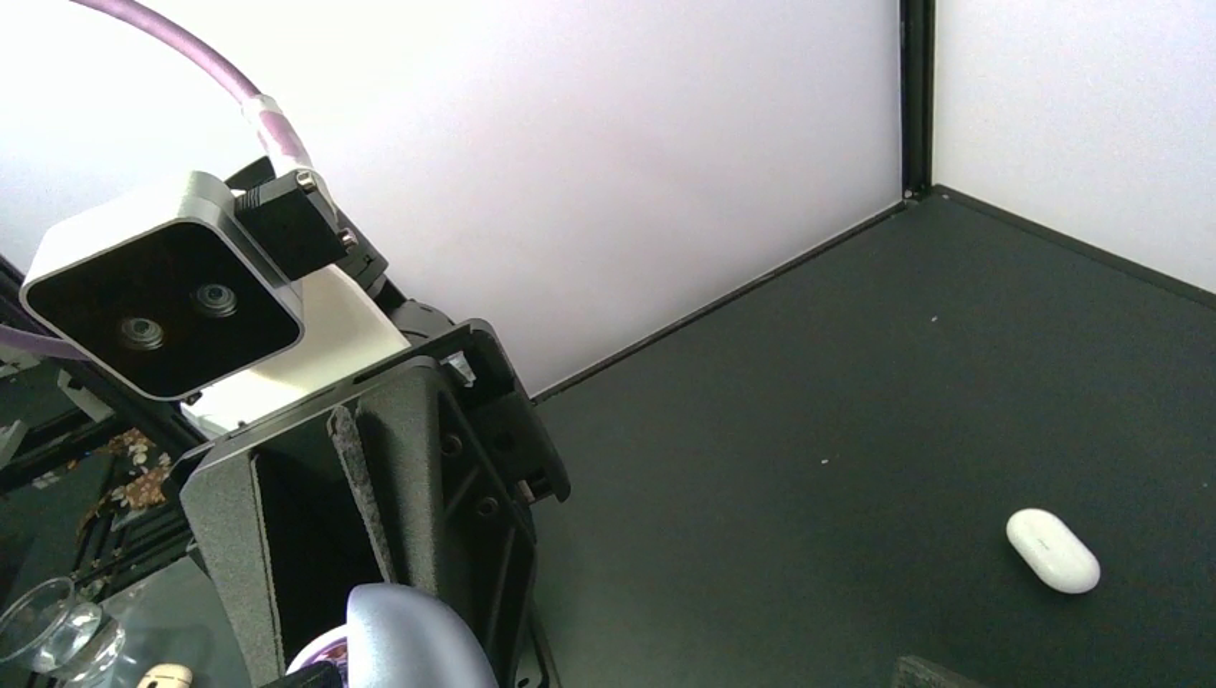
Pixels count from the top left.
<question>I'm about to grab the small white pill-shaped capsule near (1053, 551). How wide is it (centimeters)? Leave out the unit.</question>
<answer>4.0</answer>
